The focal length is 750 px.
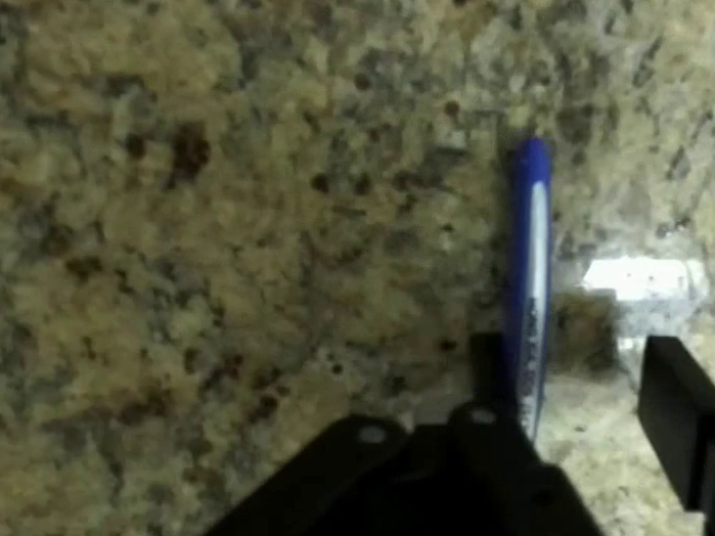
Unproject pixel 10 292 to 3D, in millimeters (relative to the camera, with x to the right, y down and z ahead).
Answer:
(-74, 5, 173)

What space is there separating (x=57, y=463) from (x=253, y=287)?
60mm

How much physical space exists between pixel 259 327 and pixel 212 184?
0.034 m

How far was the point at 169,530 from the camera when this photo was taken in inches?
7.14

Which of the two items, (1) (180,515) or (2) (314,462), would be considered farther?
(1) (180,515)

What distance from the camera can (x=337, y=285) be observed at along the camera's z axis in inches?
6.86

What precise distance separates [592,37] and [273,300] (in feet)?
0.308

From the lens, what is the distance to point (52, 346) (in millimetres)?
175

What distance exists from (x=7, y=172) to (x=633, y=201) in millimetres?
139

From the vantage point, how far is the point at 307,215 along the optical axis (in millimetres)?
172

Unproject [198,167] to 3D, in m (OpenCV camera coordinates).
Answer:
(-0.034, -0.022, 0.170)

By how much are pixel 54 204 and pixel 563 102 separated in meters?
0.114

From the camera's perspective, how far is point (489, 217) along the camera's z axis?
0.566 feet

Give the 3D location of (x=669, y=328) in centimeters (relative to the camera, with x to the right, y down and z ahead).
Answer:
(7.7, 1.5, 17.7)

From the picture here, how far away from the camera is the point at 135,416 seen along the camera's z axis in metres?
0.178

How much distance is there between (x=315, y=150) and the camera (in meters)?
0.170

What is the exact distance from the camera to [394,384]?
0.583 feet

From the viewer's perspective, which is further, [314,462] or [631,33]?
[631,33]

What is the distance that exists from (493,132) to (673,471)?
83mm

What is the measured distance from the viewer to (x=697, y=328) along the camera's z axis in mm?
178

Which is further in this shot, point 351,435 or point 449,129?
point 449,129
